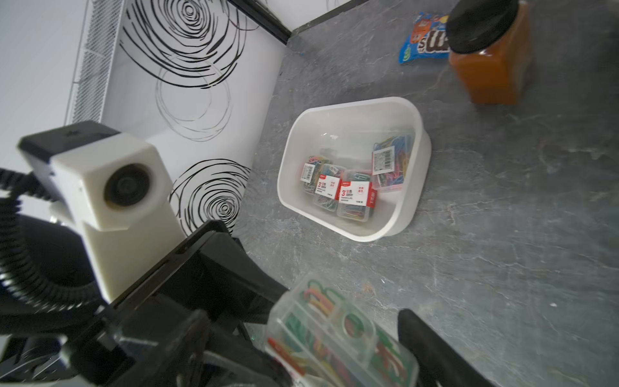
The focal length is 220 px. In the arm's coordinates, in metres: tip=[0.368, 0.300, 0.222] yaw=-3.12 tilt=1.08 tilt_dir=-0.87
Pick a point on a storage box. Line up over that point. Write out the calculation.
Storage box: pixel (409, 214)
Spot straight below the gripper: (304, 316)
Error right in the image ~ -0.030 m, after correcting for the viewing angle (in raw pixels, the point is right of the landing spot)
Error up in the image ~ 0.074 m
Image right, in the arm's axes = (cos(yaw), sin(yaw)) = (cos(-3.12), sin(-3.12)) = (-1.000, -0.022)
Image up, in the arm's axes = (-sin(yaw), cos(yaw)) = (0.022, -1.000)
Move = error right * image right + error up * image up = -0.030 * (-1.000, -0.022) + 0.074 * (0.022, -1.000) = (0.032, -0.073) m
New position = tip + move = (0.368, 0.300) + (0.032, -0.073) = (0.400, 0.227) m
Length of the move = sqrt(0.032**2 + (-0.073)**2) = 0.080 m
Lined up before moving (within 0.02 m)? 0.080 >= 0.02, so no
